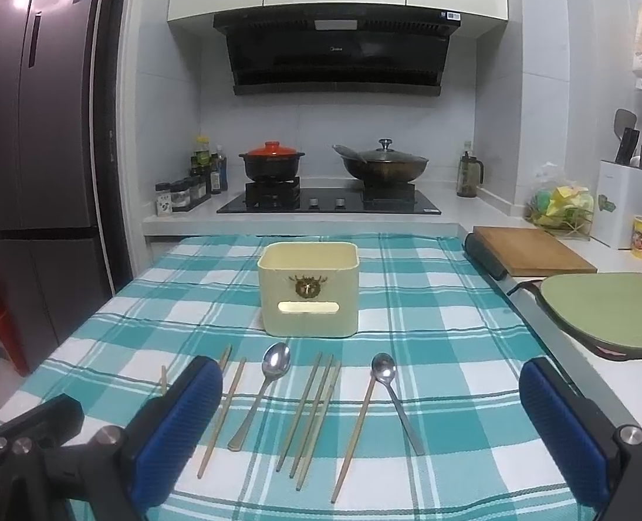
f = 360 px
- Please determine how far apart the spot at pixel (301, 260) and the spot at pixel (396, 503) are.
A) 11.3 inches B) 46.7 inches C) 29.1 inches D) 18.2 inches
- D)
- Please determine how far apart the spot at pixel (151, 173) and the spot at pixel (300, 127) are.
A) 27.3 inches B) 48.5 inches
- A)
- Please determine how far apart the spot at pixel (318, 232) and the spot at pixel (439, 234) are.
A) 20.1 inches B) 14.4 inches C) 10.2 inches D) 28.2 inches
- B)
